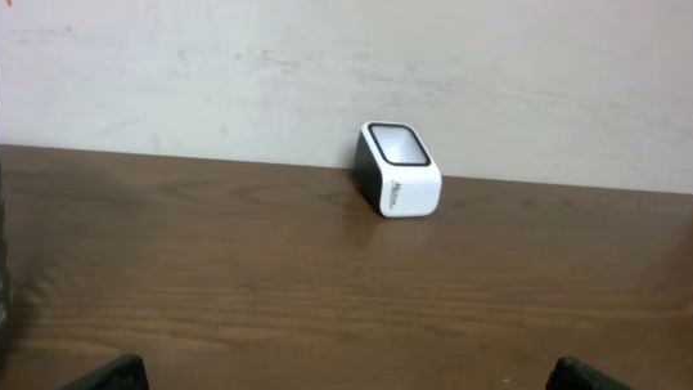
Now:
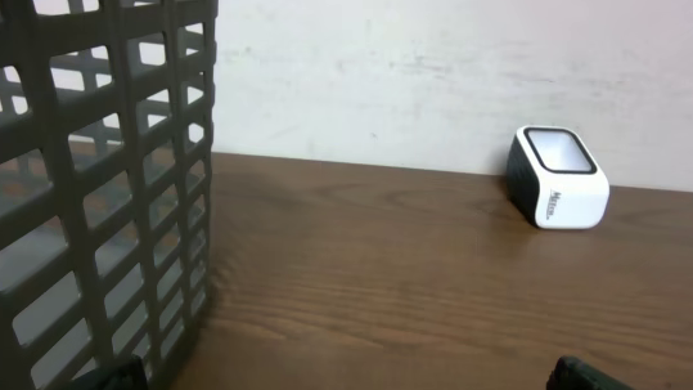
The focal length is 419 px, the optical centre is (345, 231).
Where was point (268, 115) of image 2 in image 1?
[100, 105]
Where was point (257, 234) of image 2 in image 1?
[88, 239]
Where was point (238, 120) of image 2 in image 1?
[63, 110]
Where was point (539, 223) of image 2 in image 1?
[384, 212]
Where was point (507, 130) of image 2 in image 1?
[355, 125]
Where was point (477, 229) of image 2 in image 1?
[328, 221]
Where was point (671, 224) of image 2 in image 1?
[492, 209]
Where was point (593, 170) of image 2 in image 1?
[428, 162]
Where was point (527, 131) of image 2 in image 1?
[371, 127]
